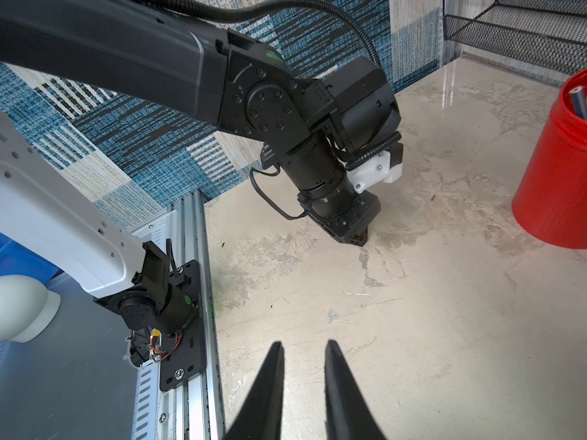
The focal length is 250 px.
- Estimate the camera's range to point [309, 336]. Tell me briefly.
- 0.341 m.
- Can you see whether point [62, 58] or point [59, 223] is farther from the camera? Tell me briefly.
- The more distant is point [59, 223].
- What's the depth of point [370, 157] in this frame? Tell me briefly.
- That's 0.282 m.
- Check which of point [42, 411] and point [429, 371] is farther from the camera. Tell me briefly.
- Point [42, 411] is farther.
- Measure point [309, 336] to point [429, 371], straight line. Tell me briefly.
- Best guess: 0.149 m.
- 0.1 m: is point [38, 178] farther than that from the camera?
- yep
